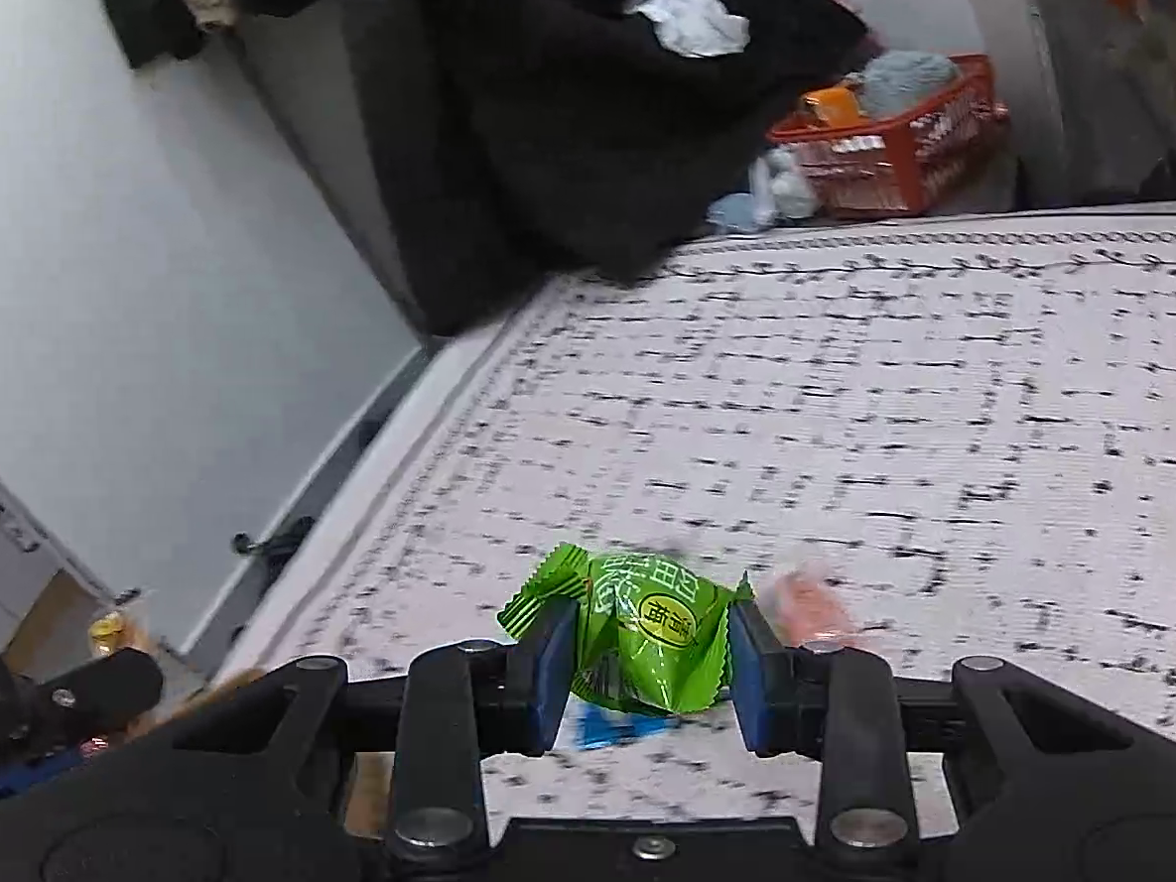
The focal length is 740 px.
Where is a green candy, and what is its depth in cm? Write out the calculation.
Position in the image: (651, 625)
Edge pixels: (597, 703), (638, 554)
Span in the image = √((638 − 597)² + (703 − 554)²) = 155 px
True span ≈ 3.0 cm
Distance = focal length × true span ÷ span in the image = 740 × 3.0 ÷ 155 = 14.3 cm
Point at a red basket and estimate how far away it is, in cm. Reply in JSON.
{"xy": [899, 164], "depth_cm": 49.4}
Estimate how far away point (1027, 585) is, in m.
0.266
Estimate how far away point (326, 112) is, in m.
1.309
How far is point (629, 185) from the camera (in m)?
0.579
